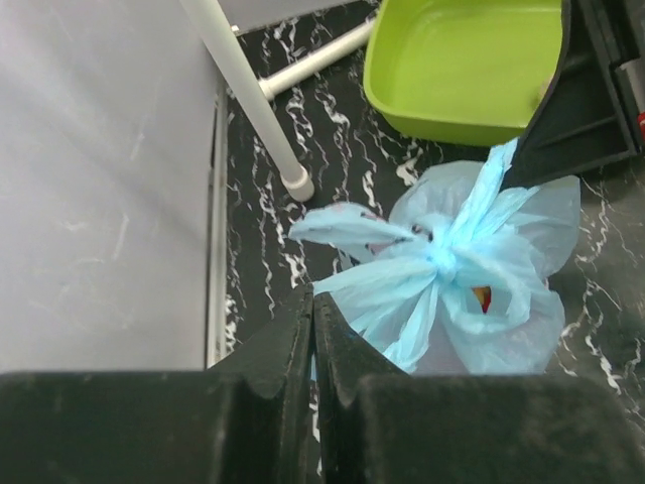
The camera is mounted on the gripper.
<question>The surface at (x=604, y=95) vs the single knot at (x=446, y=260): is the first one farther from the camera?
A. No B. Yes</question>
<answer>B. Yes</answer>
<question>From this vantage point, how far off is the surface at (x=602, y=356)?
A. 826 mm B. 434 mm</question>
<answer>B. 434 mm</answer>
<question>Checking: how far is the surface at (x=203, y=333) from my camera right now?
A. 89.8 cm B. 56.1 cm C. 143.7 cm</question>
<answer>B. 56.1 cm</answer>
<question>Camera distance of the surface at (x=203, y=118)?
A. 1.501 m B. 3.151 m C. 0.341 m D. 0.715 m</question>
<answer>D. 0.715 m</answer>
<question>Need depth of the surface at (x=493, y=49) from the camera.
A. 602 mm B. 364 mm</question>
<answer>A. 602 mm</answer>
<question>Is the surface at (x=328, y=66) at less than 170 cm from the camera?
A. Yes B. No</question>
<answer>A. Yes</answer>
